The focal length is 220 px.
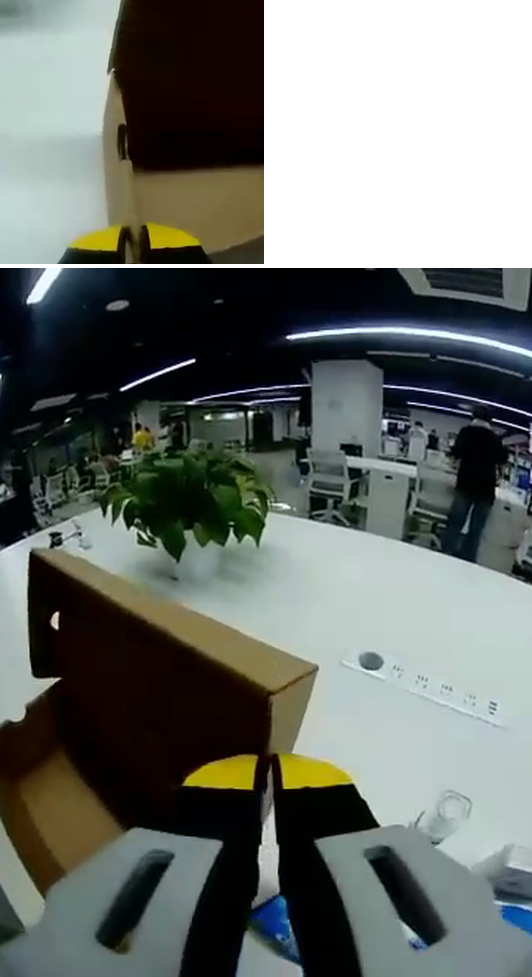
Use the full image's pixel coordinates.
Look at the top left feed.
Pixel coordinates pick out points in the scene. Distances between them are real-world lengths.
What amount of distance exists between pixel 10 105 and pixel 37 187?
0.12 meters

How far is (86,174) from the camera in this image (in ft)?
0.71

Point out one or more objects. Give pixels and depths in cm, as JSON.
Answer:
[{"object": "brown cardboard shoe box", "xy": [231, 202], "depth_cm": 21.4}]

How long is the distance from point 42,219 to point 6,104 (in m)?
0.16

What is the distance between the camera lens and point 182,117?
234 millimetres

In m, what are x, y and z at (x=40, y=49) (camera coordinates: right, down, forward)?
(-0.158, -0.143, 0.339)

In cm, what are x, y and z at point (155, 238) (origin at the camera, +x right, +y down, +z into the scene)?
(1.1, 5.0, 9.5)

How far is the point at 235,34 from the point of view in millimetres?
178

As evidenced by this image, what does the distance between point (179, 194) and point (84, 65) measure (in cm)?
24.2

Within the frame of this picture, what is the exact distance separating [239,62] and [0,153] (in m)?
0.27

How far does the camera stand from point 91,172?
0.22 m

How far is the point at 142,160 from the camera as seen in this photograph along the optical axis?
0.732 feet

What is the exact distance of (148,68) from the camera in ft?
0.63

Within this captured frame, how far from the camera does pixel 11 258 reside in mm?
146

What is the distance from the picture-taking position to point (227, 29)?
17.4 cm

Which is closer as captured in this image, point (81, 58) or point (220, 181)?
point (220, 181)

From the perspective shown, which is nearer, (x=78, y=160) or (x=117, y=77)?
(x=117, y=77)
